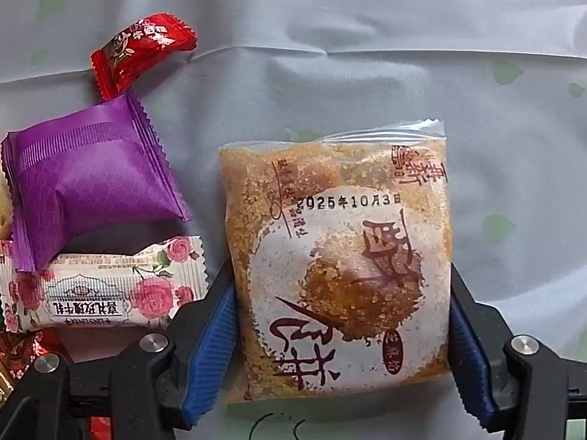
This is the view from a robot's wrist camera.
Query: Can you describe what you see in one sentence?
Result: A flat, crumbly baked snack in a clear printed wrapper is between my gripper's fingers, with several smaller wrapped snacks to the left on a pale cloth with leaf prints.
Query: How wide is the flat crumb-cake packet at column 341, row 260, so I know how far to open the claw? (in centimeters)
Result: 5.7 cm
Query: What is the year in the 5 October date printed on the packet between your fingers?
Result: The date says 3 October, 2025.
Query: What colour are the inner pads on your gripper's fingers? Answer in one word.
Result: Blue
